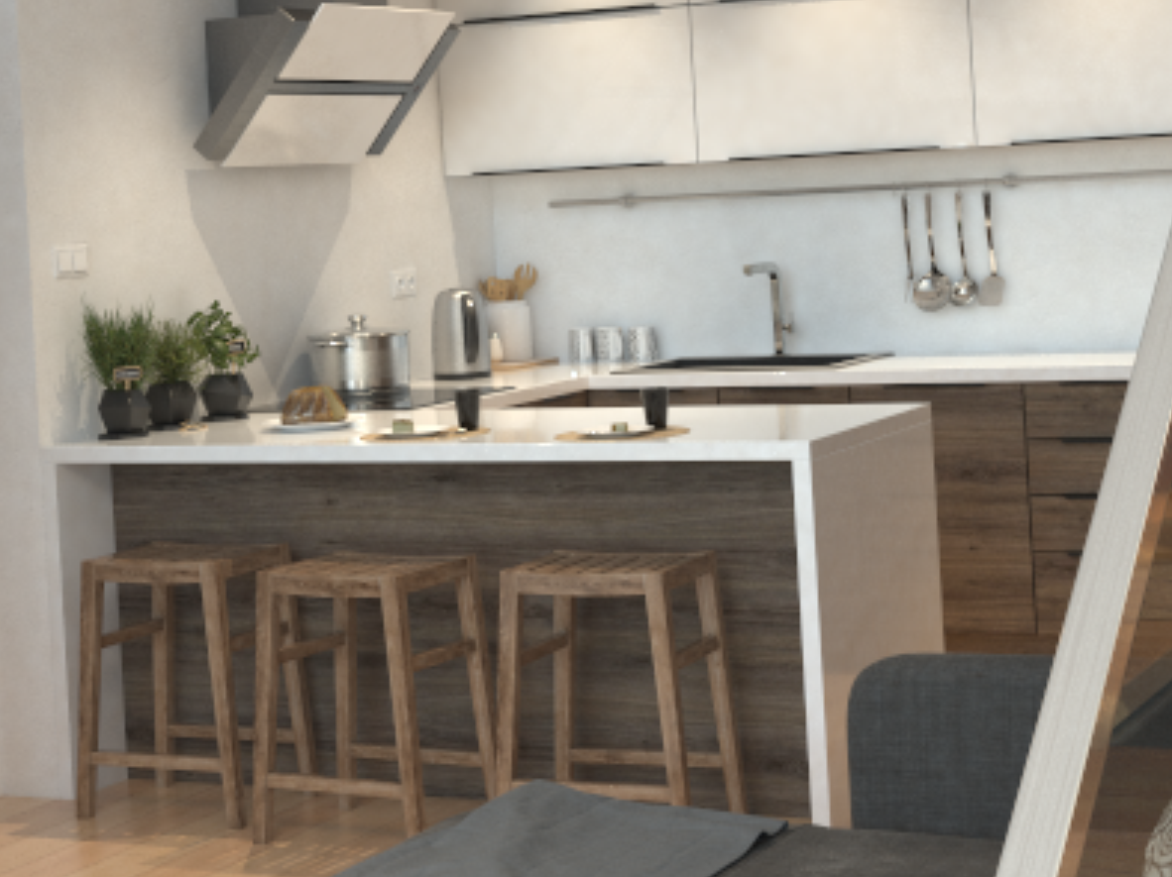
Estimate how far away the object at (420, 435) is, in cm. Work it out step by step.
Edges: (362, 437), (482, 434)
Real span ≈ 27.9 cm
Span in the image = √((482 − 362)² + (437 − 434)²) = 120 px
Focal length ≈ 2640 px
Depth = focal length × real span / span in the image = 2640 × 27.9 / 120 = 613.8 cm
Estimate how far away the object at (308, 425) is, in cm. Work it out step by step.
Edges: (261, 427), (356, 425)
Real span ≈ 23.2 cm
Span in the image = √((356 − 261)² + (427 − 425)²) = 95 px
Depth = focal length × real span / span in the image = 2640 × 23.2 / 95 = 644.7 cm
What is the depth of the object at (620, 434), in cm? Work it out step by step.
Edges: (556, 439), (682, 434)
Real span ≈ 28.0 cm
Span in the image = √((682 − 556)² + (439 − 434)²) = 126 px
Depth = focal length × real span / span in the image = 2640 × 28.0 / 126 = 586.7 cm
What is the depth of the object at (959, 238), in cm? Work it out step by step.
Edges: (952, 188), (952, 305)
Real span ≈ 34.6 cm
Span in the image = 305 − 188 = 117 px
Depth = focal length × real span / span in the image = 2640 × 34.6 / 117 = 780.7 cm
